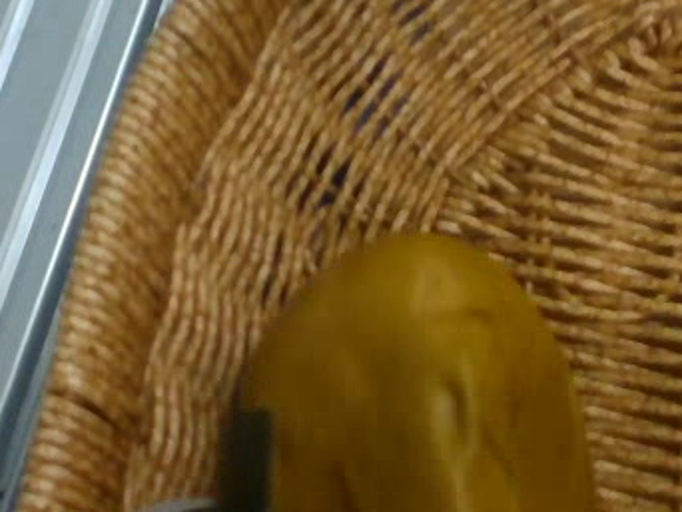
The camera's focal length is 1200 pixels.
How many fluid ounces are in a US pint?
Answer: 16 fluid ounces
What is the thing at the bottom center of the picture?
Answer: It is a smooth, rounded, dark yellow object, possibly a fruit or vegetable.
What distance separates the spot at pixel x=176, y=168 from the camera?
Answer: 232 mm
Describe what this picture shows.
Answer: A blurry close-up shows a rounded, dark yellow object in front of a woven tan wicker basket, with a dark piece at the lower left of the object and a grooved silvery surface in the top left corner.
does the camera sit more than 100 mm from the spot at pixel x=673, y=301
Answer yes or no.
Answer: Yes
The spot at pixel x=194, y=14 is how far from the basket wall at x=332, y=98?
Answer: 42 mm
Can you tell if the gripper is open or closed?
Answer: No, too little of the gripper is in view to tell whether it is open or closed.
